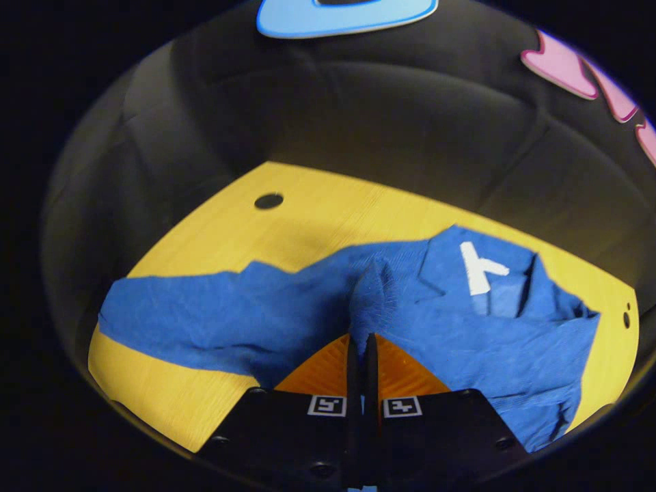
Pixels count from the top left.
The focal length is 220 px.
Which one's further back, pixel (210, 144) or pixel (509, 378)?

Farther: pixel (210, 144)

Checking: how far is the yellow worktop near (209, 232) from my camera right now?

Looks like 33.7 cm.

What distance separates the yellow worktop near (209, 232) from the white tag near (479, 266)?

Around 41.8 cm.

If you stretched a string from the blue garment near (469, 328) straight to pixel (224, 176), how long would it be?

approx 60.7 cm

closest to cam between the white tag near (479, 266) and the blue garment near (469, 328)?

The blue garment sits closer.

Using depth, how far is pixel (210, 144) from pixel (481, 346)?

The distance is about 63.5 cm.

Distance of pixel (521, 298) from the lens?

I'd say 19.4 cm.

the depth at pixel (481, 346)?

Maybe 16.3 cm.

